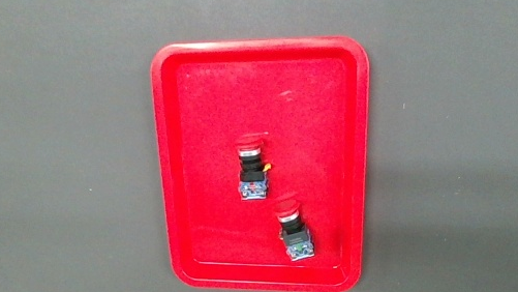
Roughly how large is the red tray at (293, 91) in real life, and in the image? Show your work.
Physical span ≈ 33.0 cm
Edge pixels: (259, 40), (268, 289)
Span in pixels = √((268 - 259)² + (289 - 40)²) = 249 px
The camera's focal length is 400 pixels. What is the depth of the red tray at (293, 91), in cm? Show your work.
Distance from the camera = focal length × physical span / span in pixels = 400 × 33.0 / 249 = 53.0 cm
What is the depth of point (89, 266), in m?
0.63
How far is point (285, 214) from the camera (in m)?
0.54
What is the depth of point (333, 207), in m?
0.54
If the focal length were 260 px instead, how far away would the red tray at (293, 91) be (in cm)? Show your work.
Distance from the camera = focal length × physical span / span in pixels = 260 × 33.0 / 249 = 34.5 cm
